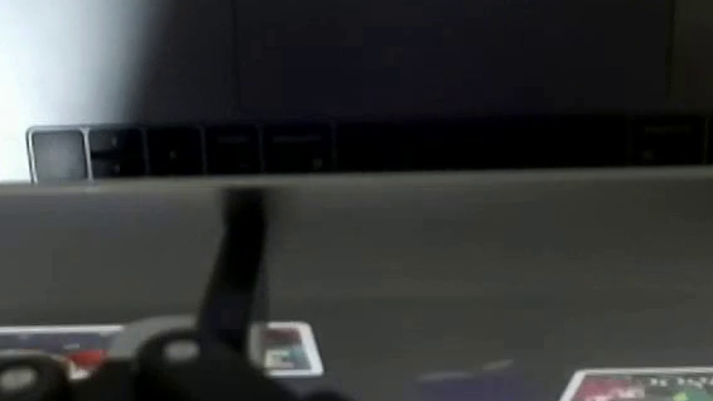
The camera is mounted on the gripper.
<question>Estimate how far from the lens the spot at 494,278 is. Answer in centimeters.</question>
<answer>Approx. 17.3 cm</answer>
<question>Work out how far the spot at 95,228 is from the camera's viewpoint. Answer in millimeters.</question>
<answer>Approx. 154 mm</answer>
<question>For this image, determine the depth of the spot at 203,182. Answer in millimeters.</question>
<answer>Approx. 145 mm</answer>
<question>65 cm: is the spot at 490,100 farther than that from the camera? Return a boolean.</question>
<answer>False</answer>
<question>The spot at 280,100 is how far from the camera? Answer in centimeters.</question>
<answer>Approx. 29.7 cm</answer>
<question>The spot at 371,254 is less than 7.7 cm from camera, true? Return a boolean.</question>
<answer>False</answer>
